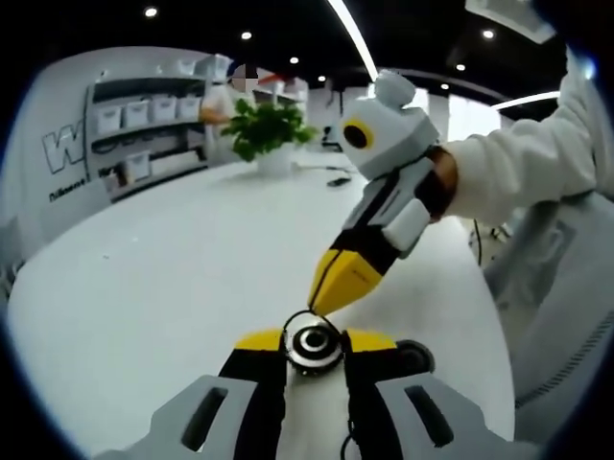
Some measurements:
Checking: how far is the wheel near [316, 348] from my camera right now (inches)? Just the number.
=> 4.9
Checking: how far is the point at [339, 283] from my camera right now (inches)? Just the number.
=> 4.8
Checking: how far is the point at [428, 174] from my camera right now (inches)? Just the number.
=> 4.6
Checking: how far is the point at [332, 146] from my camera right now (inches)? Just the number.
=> 77.3
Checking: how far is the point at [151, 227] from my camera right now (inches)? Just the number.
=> 13.6
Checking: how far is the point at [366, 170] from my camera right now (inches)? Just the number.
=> 6.8
